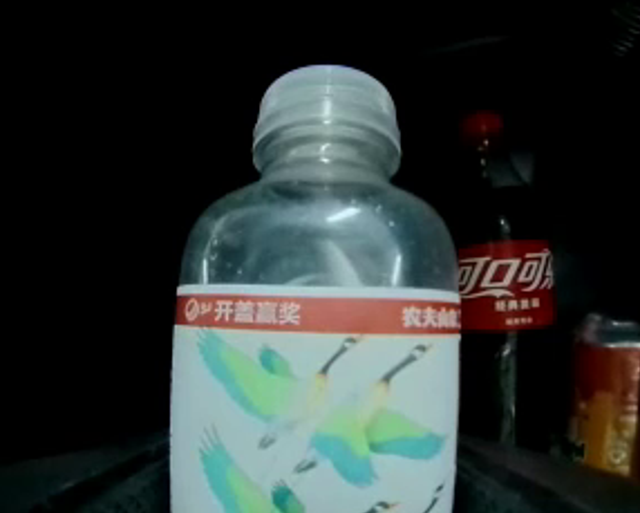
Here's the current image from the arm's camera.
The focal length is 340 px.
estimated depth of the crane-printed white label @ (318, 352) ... 54 mm
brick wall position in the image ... Not in frame
